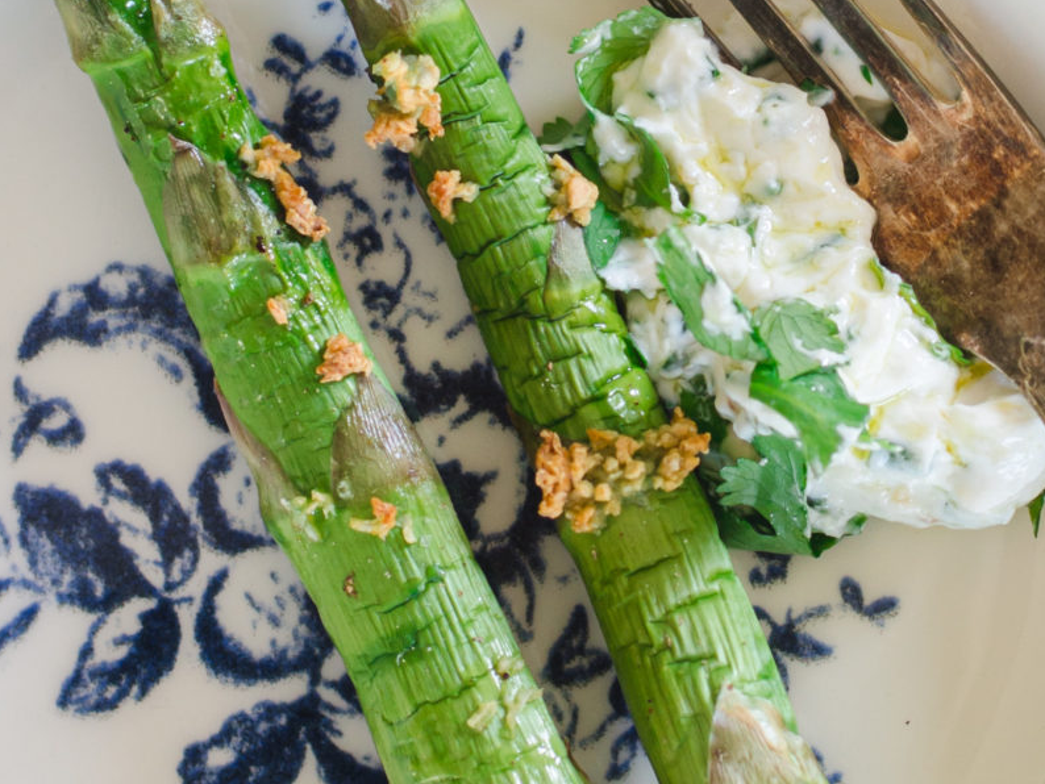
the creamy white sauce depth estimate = 24.3cm
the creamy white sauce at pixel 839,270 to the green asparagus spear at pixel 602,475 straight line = 2.9cm
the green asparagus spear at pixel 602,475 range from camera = 24.4cm
